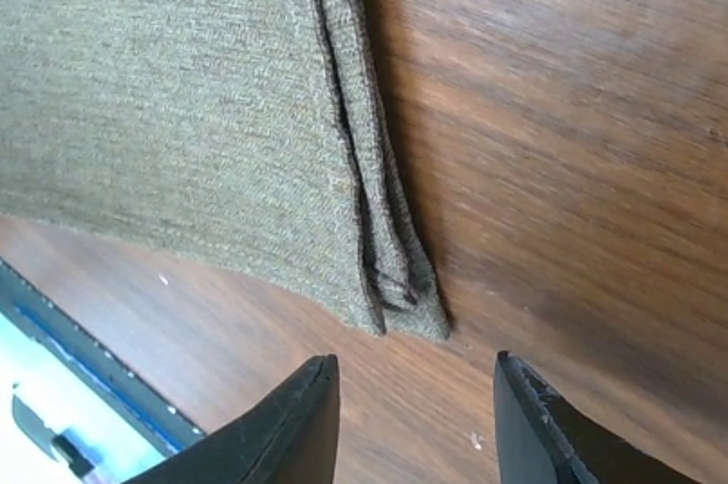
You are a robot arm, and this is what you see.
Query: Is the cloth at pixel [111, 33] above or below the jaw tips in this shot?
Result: above
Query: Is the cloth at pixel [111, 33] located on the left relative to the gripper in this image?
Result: yes
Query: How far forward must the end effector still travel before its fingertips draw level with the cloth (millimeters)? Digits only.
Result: 77
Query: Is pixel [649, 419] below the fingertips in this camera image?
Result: yes
